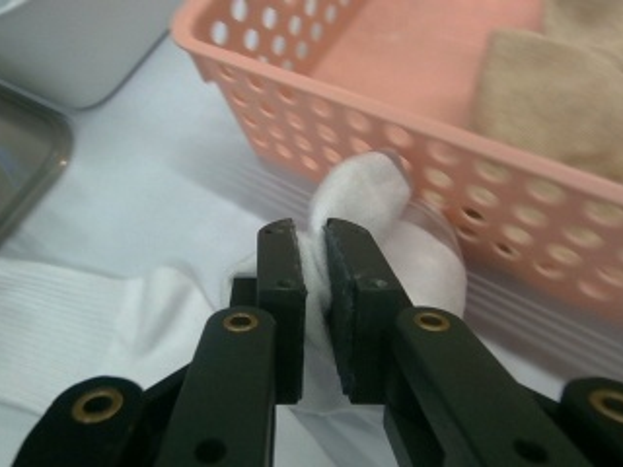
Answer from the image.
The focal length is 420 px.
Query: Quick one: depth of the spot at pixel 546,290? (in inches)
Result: ~6.9in.
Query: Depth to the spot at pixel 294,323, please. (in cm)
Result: ~7.8cm.
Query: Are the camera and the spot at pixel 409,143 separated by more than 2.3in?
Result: Yes.
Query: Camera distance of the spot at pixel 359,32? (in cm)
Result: ~25.7cm.
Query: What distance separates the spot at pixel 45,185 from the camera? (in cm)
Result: ~24.7cm.
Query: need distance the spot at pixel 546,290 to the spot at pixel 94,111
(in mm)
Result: ~276mm.
